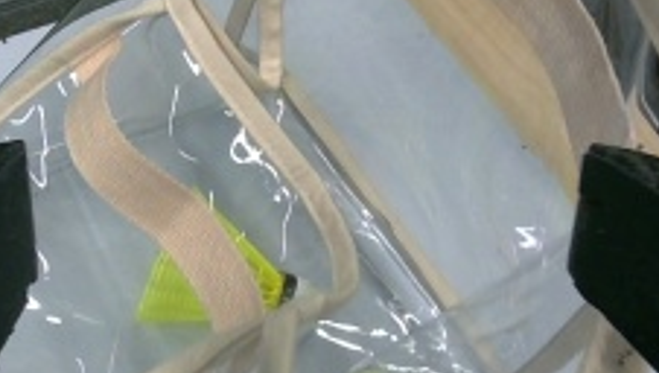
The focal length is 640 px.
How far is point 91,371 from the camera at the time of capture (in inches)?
11.24

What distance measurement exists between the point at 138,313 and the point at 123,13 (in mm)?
144

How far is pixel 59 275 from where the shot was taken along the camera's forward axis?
30.1 cm

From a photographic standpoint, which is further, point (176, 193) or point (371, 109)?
point (371, 109)

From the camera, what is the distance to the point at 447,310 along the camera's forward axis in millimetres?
326

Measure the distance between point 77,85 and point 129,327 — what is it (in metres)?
0.118

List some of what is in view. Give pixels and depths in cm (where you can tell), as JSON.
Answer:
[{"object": "shuttlecock", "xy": [188, 298]}, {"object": "bag", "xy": [508, 4], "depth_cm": 23.3}]

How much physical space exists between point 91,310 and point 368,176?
0.523ft

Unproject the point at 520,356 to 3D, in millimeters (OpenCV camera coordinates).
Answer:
(89, 80, 320)

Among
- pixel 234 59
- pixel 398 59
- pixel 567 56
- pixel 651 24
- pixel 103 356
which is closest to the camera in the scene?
pixel 651 24

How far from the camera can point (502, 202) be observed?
1.180 ft

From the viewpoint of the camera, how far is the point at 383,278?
331 mm

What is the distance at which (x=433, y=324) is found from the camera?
324mm

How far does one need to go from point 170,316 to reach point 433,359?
12.6cm

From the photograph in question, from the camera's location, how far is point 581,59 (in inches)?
8.21

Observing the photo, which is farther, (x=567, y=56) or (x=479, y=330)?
(x=479, y=330)

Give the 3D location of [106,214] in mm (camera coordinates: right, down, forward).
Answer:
(-115, 15, 318)

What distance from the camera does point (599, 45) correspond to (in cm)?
20.2
